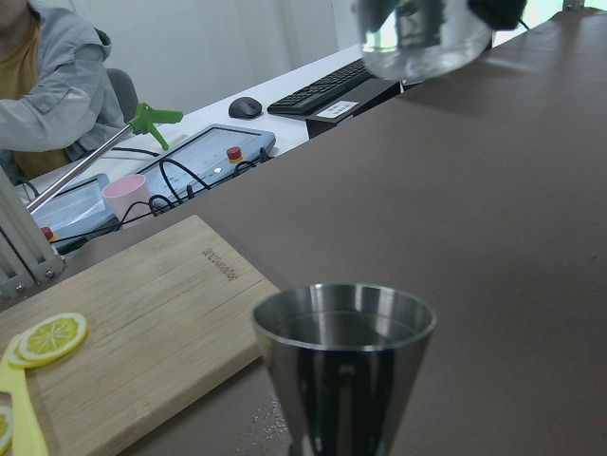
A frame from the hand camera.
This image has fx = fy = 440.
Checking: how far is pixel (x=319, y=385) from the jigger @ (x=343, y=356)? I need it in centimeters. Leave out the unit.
1.6

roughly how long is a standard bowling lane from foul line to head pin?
about 18 meters (60 feet)

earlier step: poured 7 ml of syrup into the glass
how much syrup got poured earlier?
7 ml of syrup was poured.

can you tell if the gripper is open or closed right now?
no, not enough of the gripper is in view to tell if it's open or closed.

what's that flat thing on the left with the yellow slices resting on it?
it's a wooden cutting board.

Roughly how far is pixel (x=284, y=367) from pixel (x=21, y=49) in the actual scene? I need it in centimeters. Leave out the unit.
124.9

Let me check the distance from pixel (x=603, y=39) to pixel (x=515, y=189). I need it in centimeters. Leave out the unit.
57.7

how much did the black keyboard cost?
i can't tell what the keyboard cost from a photo.

